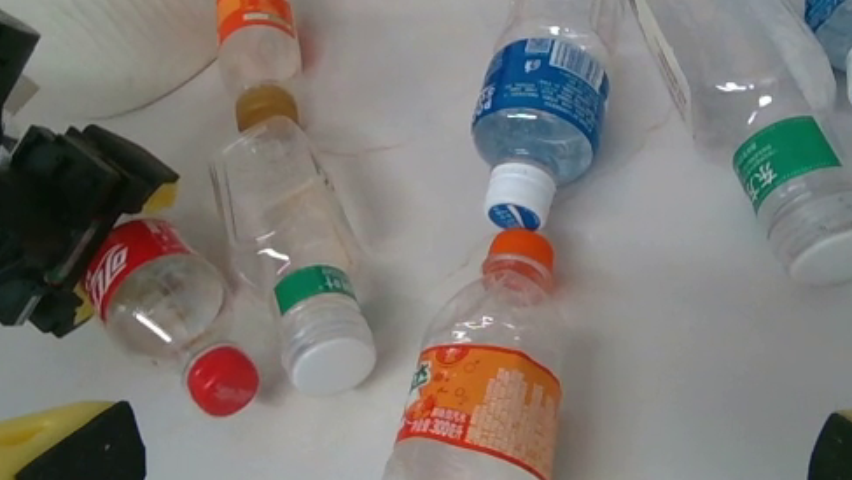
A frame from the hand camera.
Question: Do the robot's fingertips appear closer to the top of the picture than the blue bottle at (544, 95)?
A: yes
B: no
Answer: B

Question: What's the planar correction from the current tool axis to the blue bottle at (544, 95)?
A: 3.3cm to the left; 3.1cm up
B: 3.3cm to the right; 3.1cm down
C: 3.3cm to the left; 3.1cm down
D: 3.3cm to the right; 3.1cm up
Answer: B

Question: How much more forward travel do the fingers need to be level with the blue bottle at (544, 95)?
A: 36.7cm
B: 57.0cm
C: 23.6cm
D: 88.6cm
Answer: C

